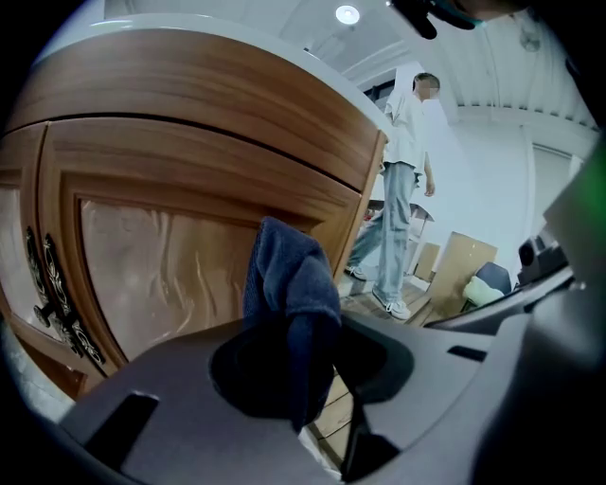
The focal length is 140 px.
What's the distance to the point at (259, 176) from the camera position?
Options: 38 millimeters | 82 millimeters
82 millimeters

What's the distance to the point at (251, 239) from the camera position?
Options: 257 millimeters | 161 millimeters | 100 millimeters
100 millimeters

What's the distance to the point at (216, 314) from the camera position?
Options: 158 millimeters | 70 millimeters | 105 millimeters
105 millimeters

What's the distance to the point at (201, 148) from the camera position?
Options: 93 millimeters | 61 millimeters
61 millimeters

What's the distance to the point at (252, 187) from the camera position?
Options: 48 millimeters | 242 millimeters | 82 millimeters | 141 millimeters
82 millimeters

